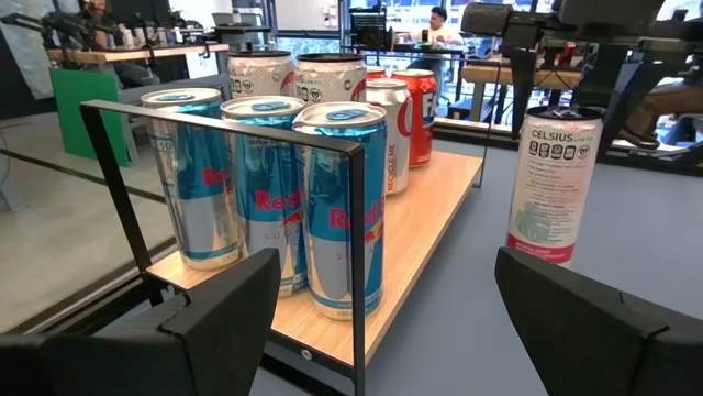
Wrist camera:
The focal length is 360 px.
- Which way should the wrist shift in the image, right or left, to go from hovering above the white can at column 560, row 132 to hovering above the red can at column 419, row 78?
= left
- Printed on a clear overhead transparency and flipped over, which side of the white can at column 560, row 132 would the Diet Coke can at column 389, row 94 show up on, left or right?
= right
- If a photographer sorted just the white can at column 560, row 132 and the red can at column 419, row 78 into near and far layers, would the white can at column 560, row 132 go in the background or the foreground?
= the foreground
